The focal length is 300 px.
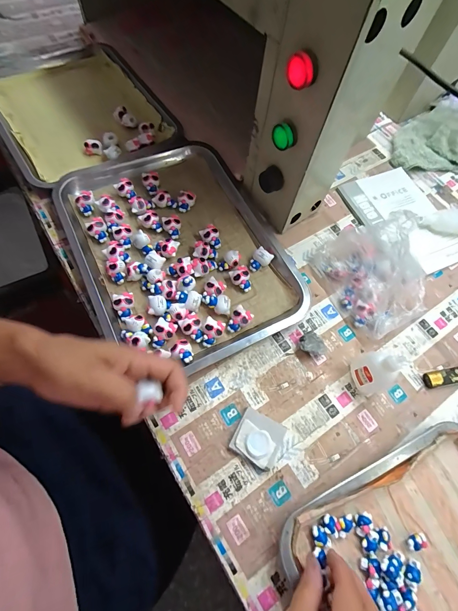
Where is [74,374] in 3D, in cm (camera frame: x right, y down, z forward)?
(-12.1, 5.4, 23.9)

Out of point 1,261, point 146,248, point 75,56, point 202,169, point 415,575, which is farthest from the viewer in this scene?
point 1,261

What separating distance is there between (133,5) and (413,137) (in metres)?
0.612

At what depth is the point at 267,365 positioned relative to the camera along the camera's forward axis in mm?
384

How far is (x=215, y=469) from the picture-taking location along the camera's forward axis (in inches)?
13.05

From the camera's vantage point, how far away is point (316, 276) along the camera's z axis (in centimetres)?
45.0

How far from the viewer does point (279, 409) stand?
361 mm

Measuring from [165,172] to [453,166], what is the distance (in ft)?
1.729

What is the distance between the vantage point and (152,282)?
0.396 m

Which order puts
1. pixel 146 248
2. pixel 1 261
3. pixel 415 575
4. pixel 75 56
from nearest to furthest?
pixel 415 575 → pixel 146 248 → pixel 75 56 → pixel 1 261

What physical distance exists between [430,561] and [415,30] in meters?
0.654

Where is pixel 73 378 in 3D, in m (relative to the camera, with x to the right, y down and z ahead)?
(-0.122, 0.058, 0.239)

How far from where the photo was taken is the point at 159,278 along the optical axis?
1.319 feet

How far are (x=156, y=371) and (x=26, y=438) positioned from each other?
266mm

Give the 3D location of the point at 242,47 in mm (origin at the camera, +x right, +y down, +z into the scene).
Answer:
(30, -584, 688)

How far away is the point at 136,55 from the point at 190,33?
5.08 inches

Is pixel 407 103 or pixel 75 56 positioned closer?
pixel 407 103

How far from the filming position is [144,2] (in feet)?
1.835

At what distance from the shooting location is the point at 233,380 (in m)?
0.371

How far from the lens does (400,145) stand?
553 millimetres

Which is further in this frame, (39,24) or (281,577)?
(39,24)

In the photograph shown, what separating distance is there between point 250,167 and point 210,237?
12.0cm

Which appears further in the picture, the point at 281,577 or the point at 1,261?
the point at 1,261
